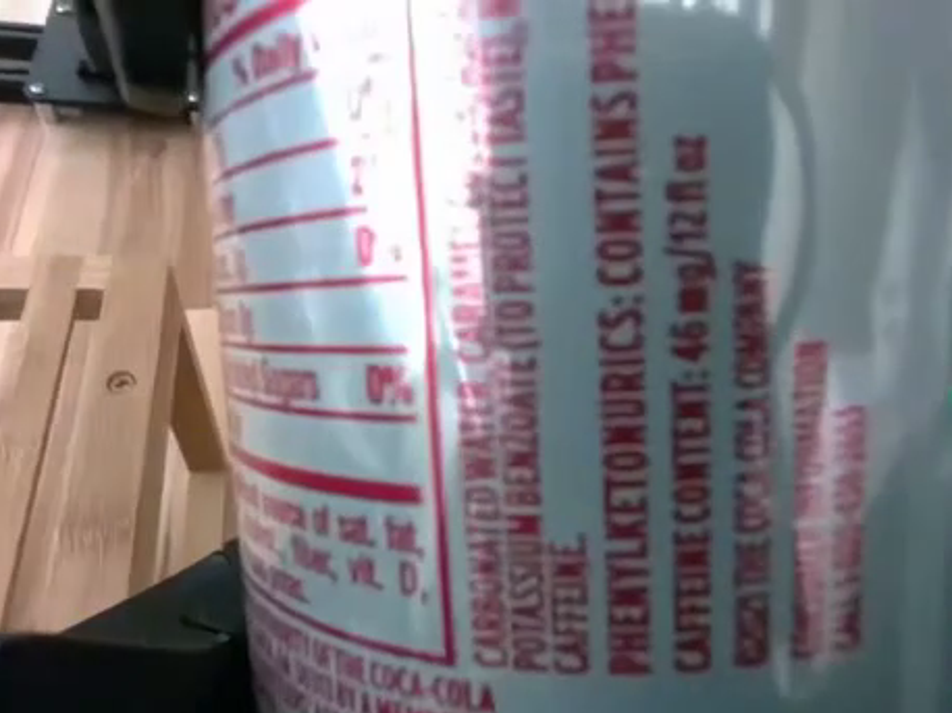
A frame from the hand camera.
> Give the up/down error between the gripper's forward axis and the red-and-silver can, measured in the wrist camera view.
It's 4.9 cm up.
